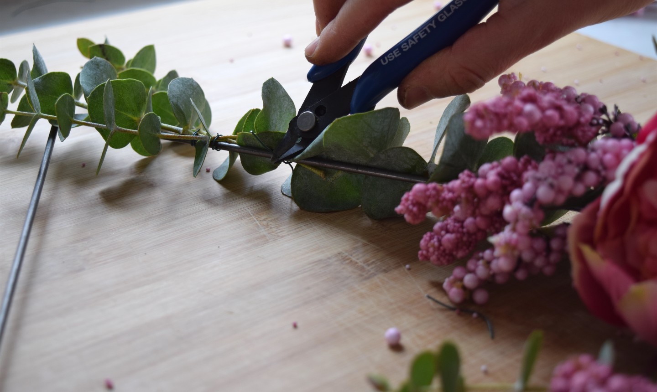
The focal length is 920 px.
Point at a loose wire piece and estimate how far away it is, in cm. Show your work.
Location: (466, 311)
Edge pixels: (426, 294), (494, 330)
Apparent size = √((494 − 426)² + (330 − 294)²) = 77 px
Real size ≈ 3.4 cm
Distance from the camera = focal length × real size / apparent size = 920 × 3.4 / 77 = 40.6 cm
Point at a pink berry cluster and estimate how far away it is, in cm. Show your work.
Location: (538, 113)
Edge pixels: (468, 110), (601, 116)
Apparent size = √((601 − 468)² + (116 − 110)²) = 133 px
Real size ≈ 5.4 cm
Distance from the camera = focal length × real size / apparent size = 920 × 5.4 / 133 = 37.4 cm
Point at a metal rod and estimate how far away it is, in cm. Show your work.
Location: (327, 163)
Edge pixels: (211, 146), (425, 181)
Apparent size = √((425 − 211)² + (181 − 146)²) = 217 px
Real size ≈ 10.8 cm
Distance from the camera = focal length × real size / apparent size = 920 × 10.8 / 217 = 45.8 cm
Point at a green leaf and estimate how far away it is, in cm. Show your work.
Location: (357, 136)
Edge pixels: (295, 159), (398, 122)
Apparent size = √((398 − 295)² + (159 − 122)²) = 109 px
Real size ≈ 5.3 cm
Distance from the camera = focal length × real size / apparent size = 920 × 5.3 / 109 = 44.7 cm
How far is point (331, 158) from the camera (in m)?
0.463
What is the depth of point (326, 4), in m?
0.501
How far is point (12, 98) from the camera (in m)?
0.542
